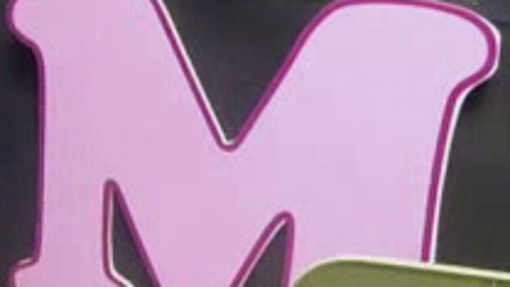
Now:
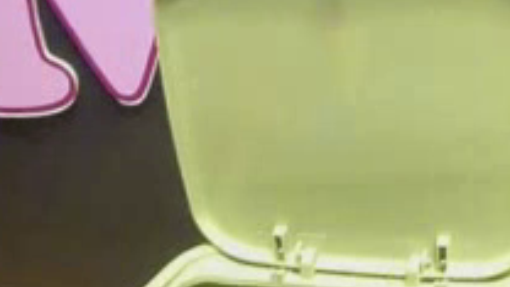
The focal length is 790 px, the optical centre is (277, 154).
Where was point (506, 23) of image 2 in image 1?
out of view
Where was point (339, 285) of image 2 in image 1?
out of view
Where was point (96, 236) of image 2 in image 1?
out of view
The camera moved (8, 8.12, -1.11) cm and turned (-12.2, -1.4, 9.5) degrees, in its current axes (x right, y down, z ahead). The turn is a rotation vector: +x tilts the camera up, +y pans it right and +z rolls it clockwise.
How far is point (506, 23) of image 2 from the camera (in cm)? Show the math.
Same point in image 1: out of view, so can't triangulate
Depth ≈ 33.7 cm
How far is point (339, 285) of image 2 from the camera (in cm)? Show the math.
Same point in image 1: out of view, so can't triangulate
Depth ≈ 41.9 cm
